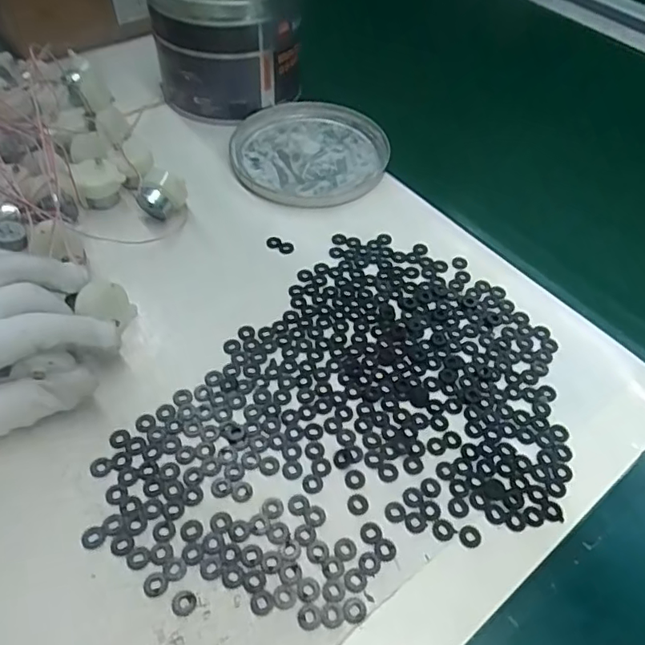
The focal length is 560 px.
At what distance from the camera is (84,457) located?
0.295 meters

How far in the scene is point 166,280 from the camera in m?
0.383

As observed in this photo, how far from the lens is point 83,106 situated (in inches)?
18.21

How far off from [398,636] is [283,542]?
6.7 cm

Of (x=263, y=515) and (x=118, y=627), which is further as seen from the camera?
(x=263, y=515)

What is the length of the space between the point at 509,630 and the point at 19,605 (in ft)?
0.721

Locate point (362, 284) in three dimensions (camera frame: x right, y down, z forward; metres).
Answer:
(0.028, -0.027, 0.382)

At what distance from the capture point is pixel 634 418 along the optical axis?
0.322 m

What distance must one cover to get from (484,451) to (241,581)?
0.144 meters

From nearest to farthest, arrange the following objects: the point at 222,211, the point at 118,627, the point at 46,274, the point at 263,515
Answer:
the point at 118,627 < the point at 263,515 < the point at 46,274 < the point at 222,211

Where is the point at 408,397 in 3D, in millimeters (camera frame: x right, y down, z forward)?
(50, 44, 326)

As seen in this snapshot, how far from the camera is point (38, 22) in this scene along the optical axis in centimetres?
58.3

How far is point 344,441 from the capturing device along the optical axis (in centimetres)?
30.7

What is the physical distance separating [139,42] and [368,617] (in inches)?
21.87

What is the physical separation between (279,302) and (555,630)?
23.3 cm

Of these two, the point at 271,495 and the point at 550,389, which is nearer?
the point at 271,495

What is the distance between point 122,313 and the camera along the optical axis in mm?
344

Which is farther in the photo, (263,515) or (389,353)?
(389,353)

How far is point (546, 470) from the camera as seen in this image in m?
0.300

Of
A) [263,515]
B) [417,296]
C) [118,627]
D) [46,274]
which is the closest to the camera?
[118,627]

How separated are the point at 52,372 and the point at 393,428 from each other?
0.187m

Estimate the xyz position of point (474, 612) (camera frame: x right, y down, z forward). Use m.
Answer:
(0.070, 0.134, 0.255)

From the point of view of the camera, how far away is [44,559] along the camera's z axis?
261 mm
